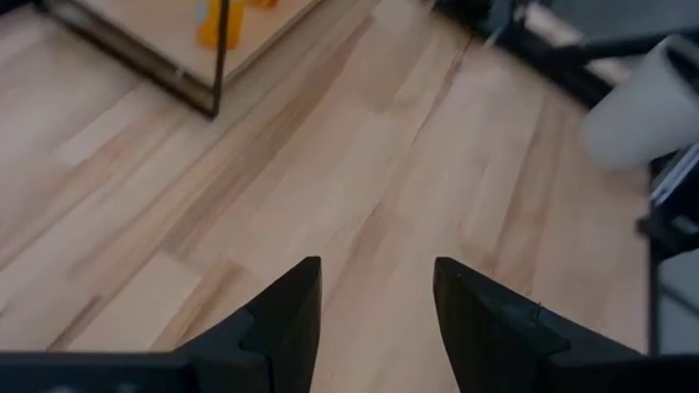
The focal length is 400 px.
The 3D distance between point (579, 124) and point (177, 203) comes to 22.4 in.
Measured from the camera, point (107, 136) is 13.5 in away.
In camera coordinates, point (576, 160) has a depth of 22.0 in.
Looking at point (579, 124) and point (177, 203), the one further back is point (579, 124).
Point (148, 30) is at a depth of 14.0 in.
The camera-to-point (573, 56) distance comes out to 23.6 in.
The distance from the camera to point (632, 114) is 20.3 in.
